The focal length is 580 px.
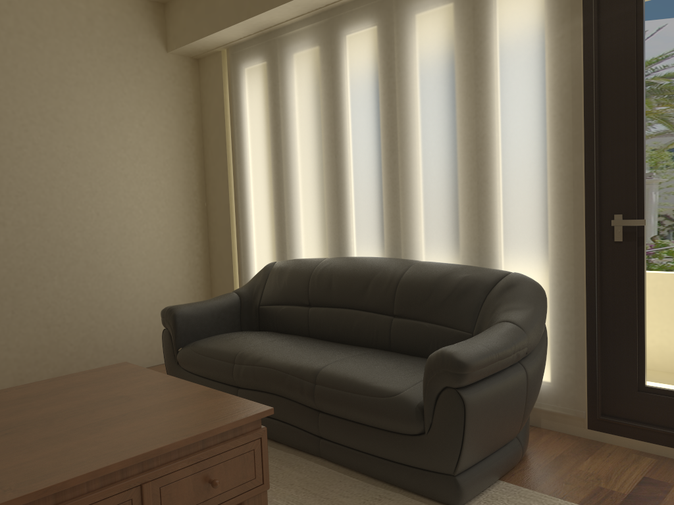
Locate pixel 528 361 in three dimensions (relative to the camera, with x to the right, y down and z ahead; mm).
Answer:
(884, 506, 2697)

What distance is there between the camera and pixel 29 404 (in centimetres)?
238

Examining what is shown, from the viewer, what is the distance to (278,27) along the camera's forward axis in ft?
14.2

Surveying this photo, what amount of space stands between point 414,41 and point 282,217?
164 cm

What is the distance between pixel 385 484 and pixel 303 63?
291 centimetres

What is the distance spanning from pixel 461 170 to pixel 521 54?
0.69 meters

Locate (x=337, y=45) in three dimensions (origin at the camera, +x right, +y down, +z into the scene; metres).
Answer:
(0.00, -1.40, 3.94)

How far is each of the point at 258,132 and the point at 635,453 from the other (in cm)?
332

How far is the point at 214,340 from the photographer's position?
11.8ft

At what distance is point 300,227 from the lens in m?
4.34

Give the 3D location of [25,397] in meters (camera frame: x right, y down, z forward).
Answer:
(-1.32, 0.62, 2.48)

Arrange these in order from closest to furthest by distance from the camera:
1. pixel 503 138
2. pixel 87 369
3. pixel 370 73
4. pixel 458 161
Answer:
pixel 503 138, pixel 458 161, pixel 370 73, pixel 87 369

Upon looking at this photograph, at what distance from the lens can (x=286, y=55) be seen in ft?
14.1

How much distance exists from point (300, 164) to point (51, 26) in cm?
205

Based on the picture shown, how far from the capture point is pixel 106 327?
4.56 metres

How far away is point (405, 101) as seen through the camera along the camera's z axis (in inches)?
141

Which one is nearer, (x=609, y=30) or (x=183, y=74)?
(x=609, y=30)

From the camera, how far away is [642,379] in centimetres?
283

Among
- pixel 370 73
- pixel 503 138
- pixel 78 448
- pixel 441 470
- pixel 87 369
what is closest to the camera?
pixel 78 448

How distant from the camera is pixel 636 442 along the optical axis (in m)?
2.83

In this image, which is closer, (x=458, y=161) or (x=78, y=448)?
(x=78, y=448)

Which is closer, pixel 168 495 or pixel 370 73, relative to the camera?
pixel 168 495

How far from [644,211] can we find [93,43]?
3.96 meters
